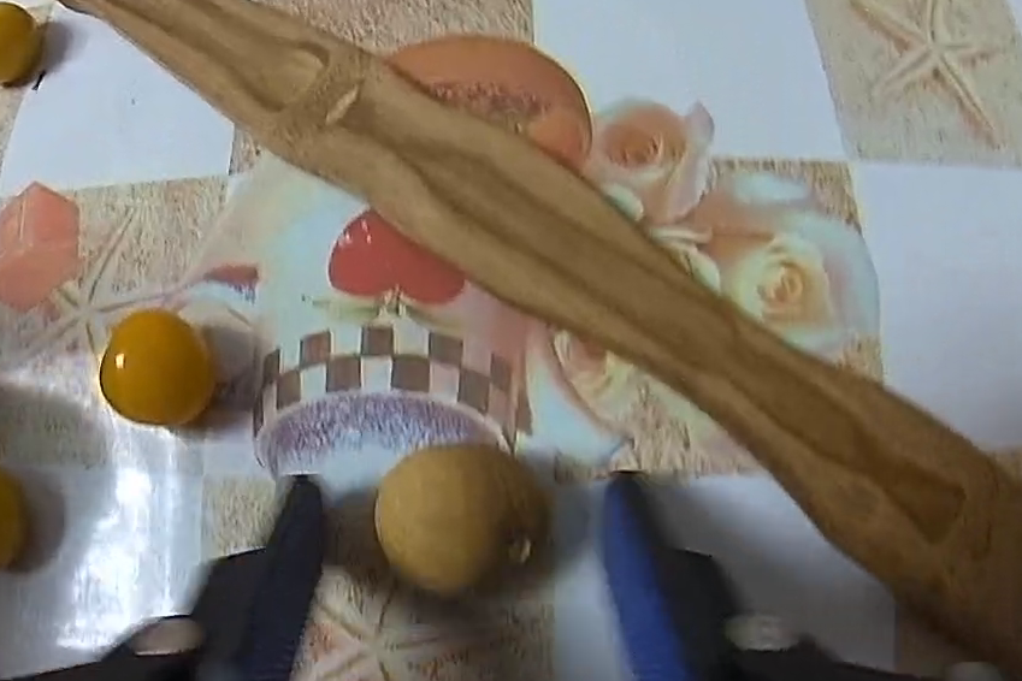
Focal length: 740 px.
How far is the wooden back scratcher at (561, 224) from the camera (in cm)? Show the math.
Actual size ≈ 2.8 cm
Edge pixels: (507, 304), (592, 181)
Size in the image = √((592 - 507)² + (304 - 181)²) = 150 px
Distance from the camera = focal length · actual size / size in the image = 740 · 2.8 / 150 = 13.8 cm
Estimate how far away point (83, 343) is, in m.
0.144
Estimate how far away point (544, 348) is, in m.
0.136
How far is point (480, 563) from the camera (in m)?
0.107
